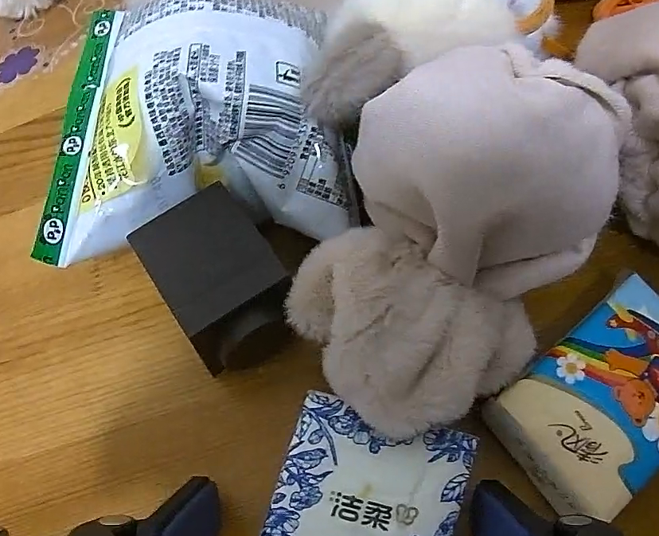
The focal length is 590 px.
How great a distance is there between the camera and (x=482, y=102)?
0.135 metres

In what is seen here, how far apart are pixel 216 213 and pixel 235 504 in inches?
3.52

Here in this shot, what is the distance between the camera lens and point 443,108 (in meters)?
0.137

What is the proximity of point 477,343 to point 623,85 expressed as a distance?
3.81 inches

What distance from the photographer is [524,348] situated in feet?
0.512

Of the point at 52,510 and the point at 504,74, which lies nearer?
the point at 504,74

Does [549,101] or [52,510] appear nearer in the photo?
[549,101]

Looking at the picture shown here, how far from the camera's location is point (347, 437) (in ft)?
0.513

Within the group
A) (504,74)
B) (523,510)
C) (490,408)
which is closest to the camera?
(523,510)

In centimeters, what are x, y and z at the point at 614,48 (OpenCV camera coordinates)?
(9.2, -7.6, 17.1)

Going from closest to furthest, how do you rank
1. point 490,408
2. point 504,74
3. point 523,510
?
point 523,510, point 504,74, point 490,408

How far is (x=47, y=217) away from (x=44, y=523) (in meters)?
0.103

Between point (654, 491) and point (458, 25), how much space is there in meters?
0.159

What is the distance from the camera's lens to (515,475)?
16.9 cm

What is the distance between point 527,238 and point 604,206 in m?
0.024

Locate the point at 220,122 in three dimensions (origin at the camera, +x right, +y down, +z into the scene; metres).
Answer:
(-0.032, -0.043, 0.168)

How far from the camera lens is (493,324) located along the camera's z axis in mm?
150

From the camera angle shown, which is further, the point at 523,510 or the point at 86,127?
the point at 86,127

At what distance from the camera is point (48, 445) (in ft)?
0.611

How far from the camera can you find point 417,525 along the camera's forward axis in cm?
14.5

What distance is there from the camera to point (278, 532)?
0.481ft

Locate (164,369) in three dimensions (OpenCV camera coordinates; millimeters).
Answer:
(-57, 33, 196)
